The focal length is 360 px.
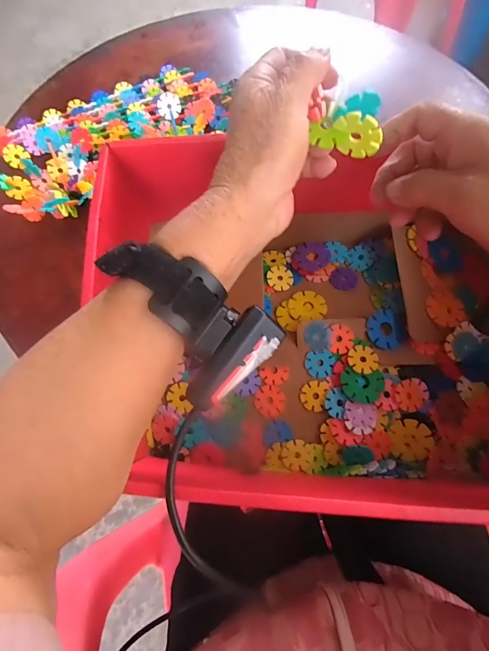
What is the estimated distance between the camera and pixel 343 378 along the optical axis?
37.3 centimetres

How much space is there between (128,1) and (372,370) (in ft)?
6.239

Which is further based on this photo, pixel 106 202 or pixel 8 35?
pixel 8 35

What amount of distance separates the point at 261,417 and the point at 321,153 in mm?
254

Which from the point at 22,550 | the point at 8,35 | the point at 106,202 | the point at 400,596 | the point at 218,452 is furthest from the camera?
the point at 8,35

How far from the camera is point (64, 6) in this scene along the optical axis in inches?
58.14

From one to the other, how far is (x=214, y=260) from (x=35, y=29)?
1.860 metres

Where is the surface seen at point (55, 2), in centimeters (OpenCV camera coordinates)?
(-79.0, -134.9, 148.6)

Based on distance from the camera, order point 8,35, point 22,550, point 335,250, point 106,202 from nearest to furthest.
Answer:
1. point 22,550
2. point 106,202
3. point 335,250
4. point 8,35

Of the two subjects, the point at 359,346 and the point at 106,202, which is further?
the point at 359,346

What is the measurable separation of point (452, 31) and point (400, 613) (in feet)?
4.734

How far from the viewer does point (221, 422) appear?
37.2cm

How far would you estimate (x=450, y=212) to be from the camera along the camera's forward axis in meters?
0.220

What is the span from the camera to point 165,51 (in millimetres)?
643

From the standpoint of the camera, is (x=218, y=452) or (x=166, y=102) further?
(x=166, y=102)

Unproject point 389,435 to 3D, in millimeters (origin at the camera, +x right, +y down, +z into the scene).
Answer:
(148, 112, 364)

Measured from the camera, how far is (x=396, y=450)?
0.362m

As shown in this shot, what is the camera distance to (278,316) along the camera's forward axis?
0.407 metres

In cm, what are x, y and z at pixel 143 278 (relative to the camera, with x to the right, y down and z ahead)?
(-5.1, -2.3, 17.8)

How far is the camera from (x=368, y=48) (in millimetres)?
603

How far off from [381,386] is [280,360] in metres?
0.107

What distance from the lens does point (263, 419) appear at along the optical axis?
37.4 cm

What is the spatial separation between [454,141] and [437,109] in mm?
24
